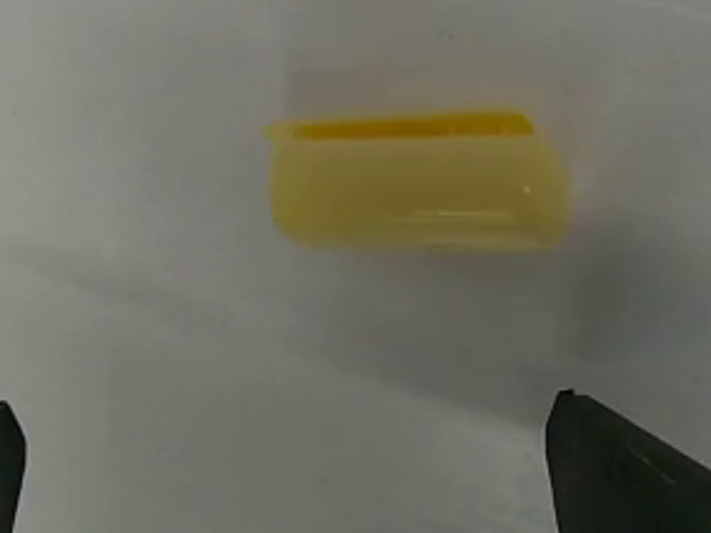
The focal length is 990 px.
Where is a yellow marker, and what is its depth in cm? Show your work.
Position in the image: (466, 183)
Endpoints: (274, 180), (567, 180)
Size in pixels = 567 − 274 = 293 px
Actual size ≈ 4.6 cm
Distance from the camera = focal length × actual size ÷ size in pixels = 990 × 4.6 ÷ 293 = 15.5 cm
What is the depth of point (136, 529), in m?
0.200
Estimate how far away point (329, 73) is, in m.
0.154
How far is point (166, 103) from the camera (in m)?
0.165
